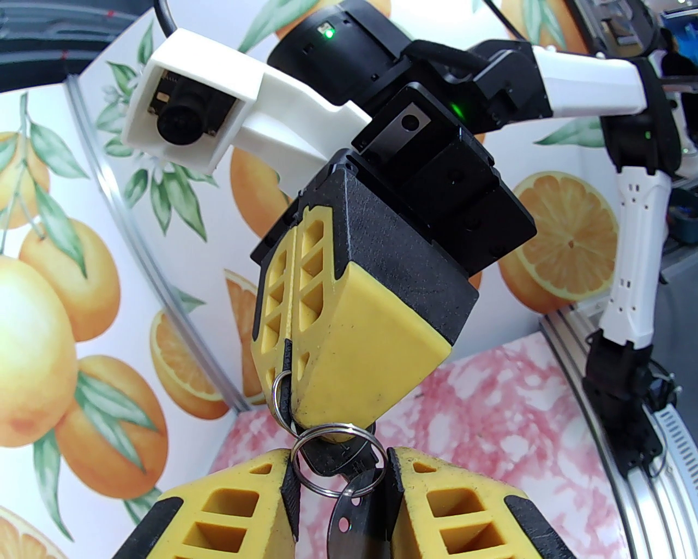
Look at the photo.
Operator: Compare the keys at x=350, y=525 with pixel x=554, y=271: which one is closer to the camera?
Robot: The keys at x=350, y=525
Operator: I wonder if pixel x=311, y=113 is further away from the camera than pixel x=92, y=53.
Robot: Nope
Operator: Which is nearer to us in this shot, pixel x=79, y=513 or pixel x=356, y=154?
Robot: Pixel x=356, y=154
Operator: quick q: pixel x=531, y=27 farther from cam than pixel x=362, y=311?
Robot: Yep
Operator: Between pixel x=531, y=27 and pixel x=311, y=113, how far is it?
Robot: 0.595 metres
